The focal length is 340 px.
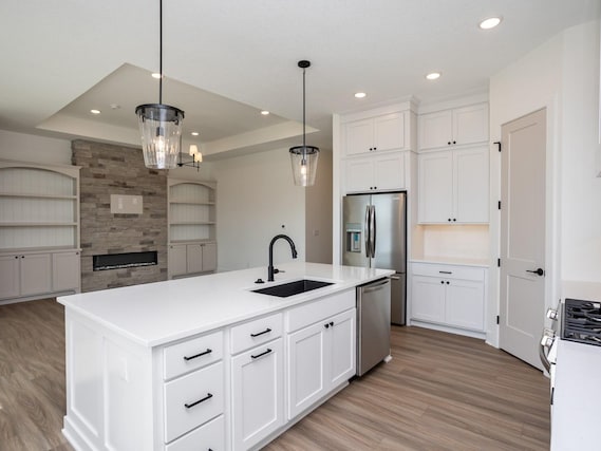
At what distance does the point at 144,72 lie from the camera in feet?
12.4

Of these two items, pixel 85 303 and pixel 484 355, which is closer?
pixel 85 303

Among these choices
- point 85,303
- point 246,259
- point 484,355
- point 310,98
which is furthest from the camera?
point 246,259

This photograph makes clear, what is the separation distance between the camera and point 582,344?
4.01 feet

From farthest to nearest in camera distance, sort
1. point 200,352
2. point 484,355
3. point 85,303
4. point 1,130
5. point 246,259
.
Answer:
point 246,259
point 1,130
point 484,355
point 85,303
point 200,352

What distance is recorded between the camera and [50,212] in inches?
228

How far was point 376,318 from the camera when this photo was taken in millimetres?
2990

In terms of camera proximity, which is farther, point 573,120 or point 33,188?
point 33,188

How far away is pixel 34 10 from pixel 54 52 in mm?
623

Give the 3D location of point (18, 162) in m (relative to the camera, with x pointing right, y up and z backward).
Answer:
(-4.43, 0.99, -5.23)

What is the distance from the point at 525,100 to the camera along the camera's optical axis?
317cm

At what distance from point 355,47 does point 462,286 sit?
2833 mm

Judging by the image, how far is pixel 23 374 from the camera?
114 inches

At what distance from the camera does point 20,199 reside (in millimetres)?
5495

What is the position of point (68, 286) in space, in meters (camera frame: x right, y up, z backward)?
(-3.96, -1.04, -5.67)

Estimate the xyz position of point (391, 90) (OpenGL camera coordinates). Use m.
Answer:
(1.05, 1.56, -3.91)

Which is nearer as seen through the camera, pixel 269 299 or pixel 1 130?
pixel 269 299

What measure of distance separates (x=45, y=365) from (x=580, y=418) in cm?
388

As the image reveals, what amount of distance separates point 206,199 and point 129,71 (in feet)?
14.7

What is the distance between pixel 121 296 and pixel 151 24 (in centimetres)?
200

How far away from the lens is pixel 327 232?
716 cm

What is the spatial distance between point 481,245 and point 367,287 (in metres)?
2.28

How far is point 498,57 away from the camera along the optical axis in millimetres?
3135
